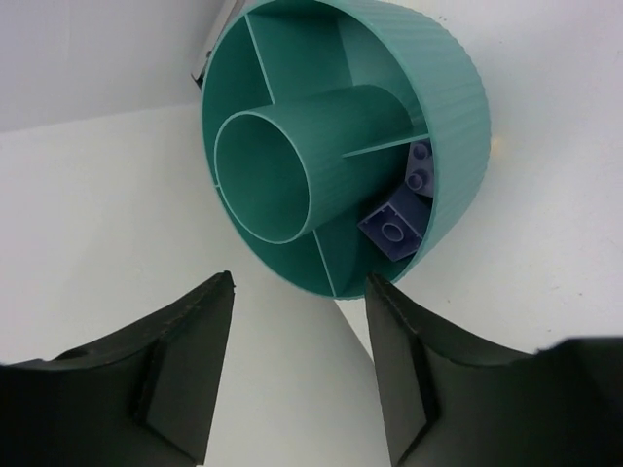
- estimated depth of pixel x=223, y=163 (inches): 7.5
- farther target (pixel x=111, y=400, pixel x=566, y=87): pixel x=566, y=87
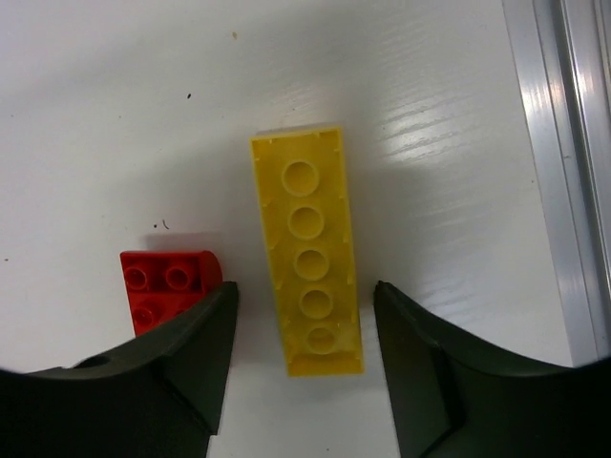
- estimated depth of pixel x=200, y=376 (inches): 3.6
- farther target (pixel x=209, y=393, pixel x=210, y=282): pixel x=210, y=282
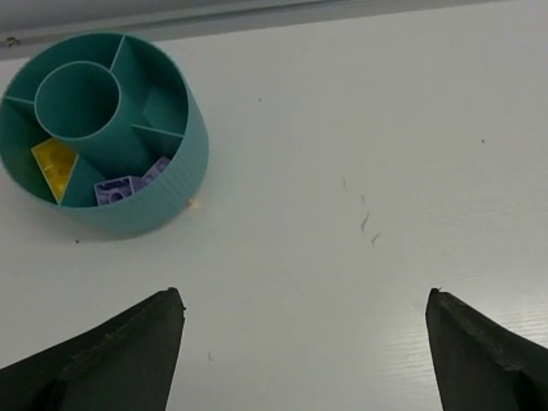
- estimated depth of pixel x=418, y=410 (inches): 15.5
- farther target (pixel x=317, y=396, pixel x=76, y=238): pixel x=76, y=238
